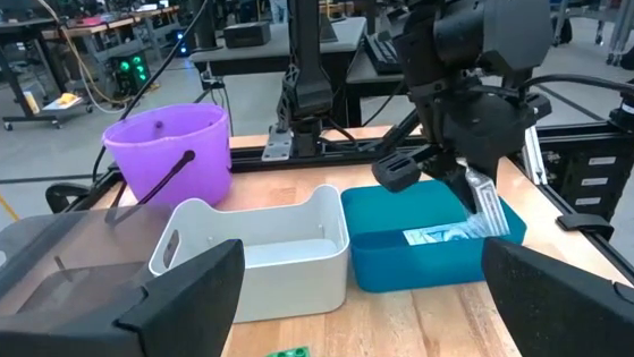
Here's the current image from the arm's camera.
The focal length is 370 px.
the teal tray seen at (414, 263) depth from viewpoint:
0.38 metres
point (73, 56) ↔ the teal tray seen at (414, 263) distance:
5.04 metres
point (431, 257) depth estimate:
0.38 metres
